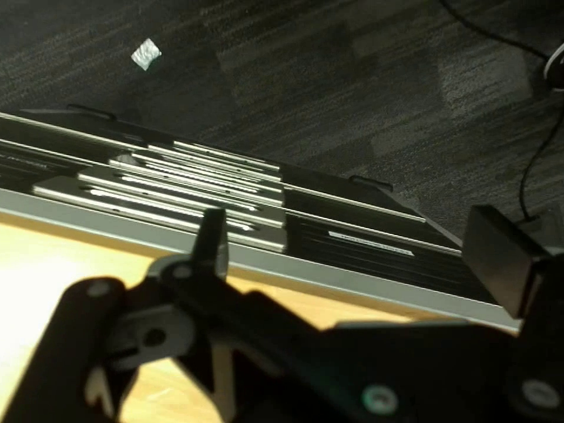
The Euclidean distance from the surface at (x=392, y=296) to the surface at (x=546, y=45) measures 1037 millimeters.
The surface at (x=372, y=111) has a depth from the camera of 1072 millimeters.
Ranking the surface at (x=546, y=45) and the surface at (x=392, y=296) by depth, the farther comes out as the surface at (x=546, y=45).
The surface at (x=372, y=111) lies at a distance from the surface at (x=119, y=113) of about 633 millimeters.
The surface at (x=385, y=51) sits 1036 millimeters from the camera.
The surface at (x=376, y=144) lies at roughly 1091 millimeters from the camera.
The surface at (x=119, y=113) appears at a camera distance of 1070 millimeters.
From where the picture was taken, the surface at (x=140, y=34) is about 1025 millimeters away.
